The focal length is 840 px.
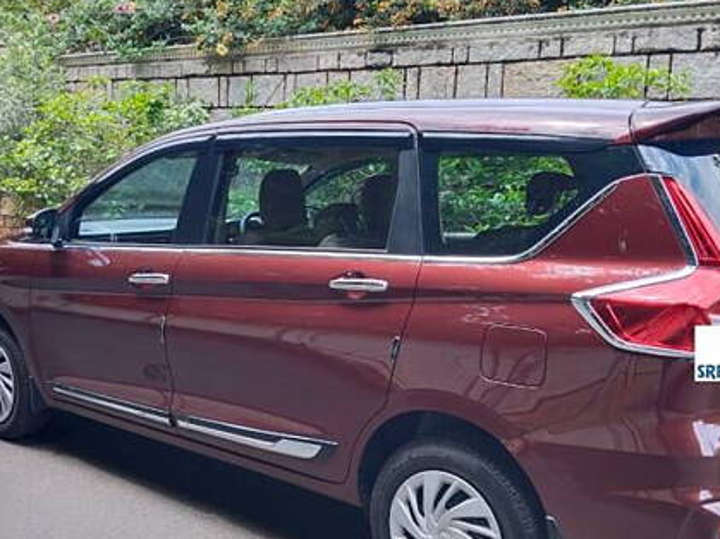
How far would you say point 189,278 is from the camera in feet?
9.02

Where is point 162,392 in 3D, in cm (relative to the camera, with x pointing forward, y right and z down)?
(285, -68, 42)

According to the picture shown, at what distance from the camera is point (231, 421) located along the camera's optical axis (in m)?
2.66

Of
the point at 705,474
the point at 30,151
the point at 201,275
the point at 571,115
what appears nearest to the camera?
the point at 705,474

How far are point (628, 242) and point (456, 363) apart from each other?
1.64ft

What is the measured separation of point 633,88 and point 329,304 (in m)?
1.49

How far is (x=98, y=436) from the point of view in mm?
3249

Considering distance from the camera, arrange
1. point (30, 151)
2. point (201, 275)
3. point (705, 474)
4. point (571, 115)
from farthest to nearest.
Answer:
point (30, 151) → point (201, 275) → point (571, 115) → point (705, 474)

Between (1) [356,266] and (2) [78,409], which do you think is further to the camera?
(2) [78,409]

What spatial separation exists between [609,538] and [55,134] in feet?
11.7

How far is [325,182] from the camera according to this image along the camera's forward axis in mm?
2671

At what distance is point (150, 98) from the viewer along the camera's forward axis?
13.1 feet

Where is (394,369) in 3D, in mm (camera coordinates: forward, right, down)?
(2220, 91, 268)

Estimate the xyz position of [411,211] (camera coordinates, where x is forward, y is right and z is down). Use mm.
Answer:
(2350, 144, -160)

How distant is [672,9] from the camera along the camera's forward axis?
2.59 m

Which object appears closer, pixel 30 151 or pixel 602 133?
pixel 602 133

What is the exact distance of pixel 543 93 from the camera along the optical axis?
9.91ft

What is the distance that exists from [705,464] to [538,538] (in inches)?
19.0

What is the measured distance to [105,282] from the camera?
2985 mm

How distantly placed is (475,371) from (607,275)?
39 centimetres

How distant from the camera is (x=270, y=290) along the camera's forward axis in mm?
2519

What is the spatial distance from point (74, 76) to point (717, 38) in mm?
2518

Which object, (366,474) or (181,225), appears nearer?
(366,474)
